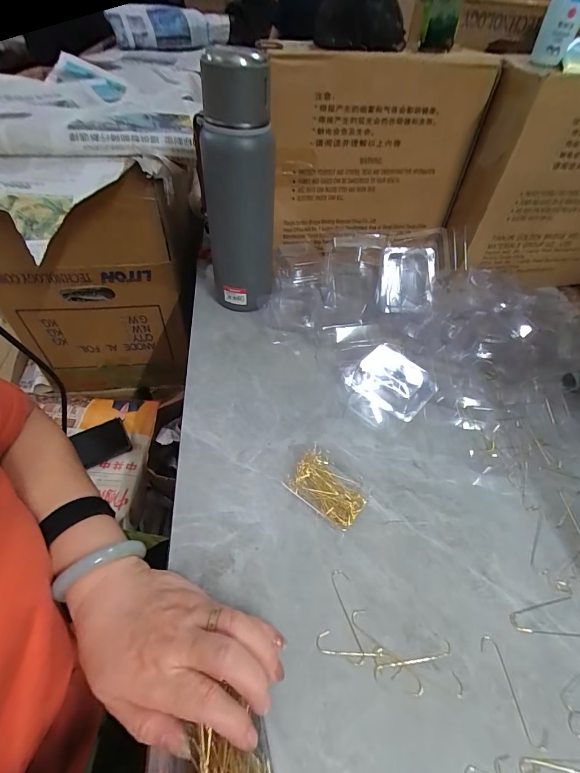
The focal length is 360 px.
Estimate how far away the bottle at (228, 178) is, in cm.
43.8
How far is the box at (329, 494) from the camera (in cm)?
34.2
